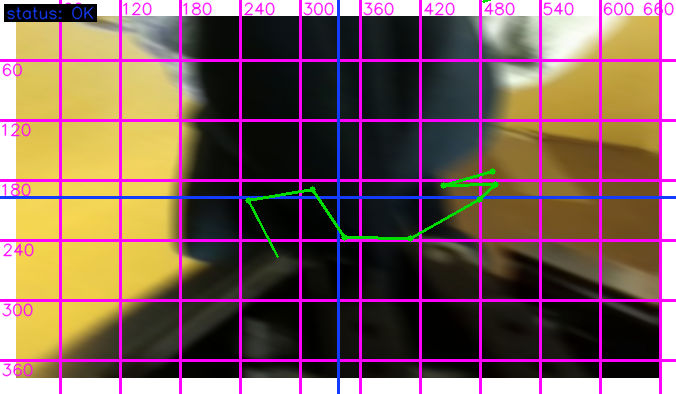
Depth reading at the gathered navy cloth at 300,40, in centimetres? 12.2
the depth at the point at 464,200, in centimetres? 47.4
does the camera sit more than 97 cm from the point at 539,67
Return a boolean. false
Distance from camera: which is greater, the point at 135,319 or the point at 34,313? point at 34,313
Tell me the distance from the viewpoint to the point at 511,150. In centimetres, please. 56.0
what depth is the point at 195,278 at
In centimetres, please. 11.7
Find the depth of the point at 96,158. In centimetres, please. 47.5
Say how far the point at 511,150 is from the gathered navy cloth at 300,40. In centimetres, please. 46.3
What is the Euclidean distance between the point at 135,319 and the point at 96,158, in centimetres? 40.4
